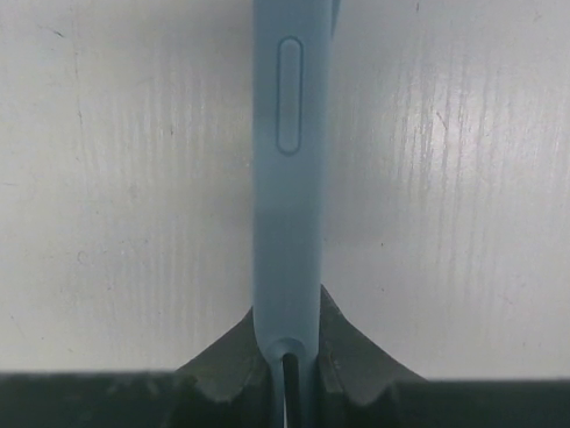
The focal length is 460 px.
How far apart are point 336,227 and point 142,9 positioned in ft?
0.314

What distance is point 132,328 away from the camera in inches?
7.00

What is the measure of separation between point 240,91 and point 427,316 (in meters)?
0.103

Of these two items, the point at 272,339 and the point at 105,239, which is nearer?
the point at 272,339

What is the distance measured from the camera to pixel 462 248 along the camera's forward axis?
6.05 inches

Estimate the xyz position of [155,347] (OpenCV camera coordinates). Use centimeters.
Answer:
(-5.1, 5.3, 17.9)

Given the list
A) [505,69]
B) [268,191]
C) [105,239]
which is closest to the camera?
[268,191]

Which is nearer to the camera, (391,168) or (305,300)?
(305,300)

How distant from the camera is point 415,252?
0.156 meters

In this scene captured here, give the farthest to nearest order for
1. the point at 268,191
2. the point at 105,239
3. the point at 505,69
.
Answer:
1. the point at 105,239
2. the point at 505,69
3. the point at 268,191

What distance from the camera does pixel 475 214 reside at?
0.151 metres

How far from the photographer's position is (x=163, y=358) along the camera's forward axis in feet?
0.590

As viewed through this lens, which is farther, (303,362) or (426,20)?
(426,20)

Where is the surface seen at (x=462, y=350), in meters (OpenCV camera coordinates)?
(0.065, 0.050, 0.161)

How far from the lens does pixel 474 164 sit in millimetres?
147

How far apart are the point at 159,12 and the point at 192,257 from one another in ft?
0.273

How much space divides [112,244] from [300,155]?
0.116 meters

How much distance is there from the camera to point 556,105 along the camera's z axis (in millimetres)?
140

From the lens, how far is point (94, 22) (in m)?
0.153

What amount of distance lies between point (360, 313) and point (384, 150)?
2.33 inches

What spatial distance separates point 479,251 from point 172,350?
4.79 inches

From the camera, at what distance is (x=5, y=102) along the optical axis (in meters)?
0.163

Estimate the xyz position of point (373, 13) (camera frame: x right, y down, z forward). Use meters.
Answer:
(0.028, -0.062, 0.142)
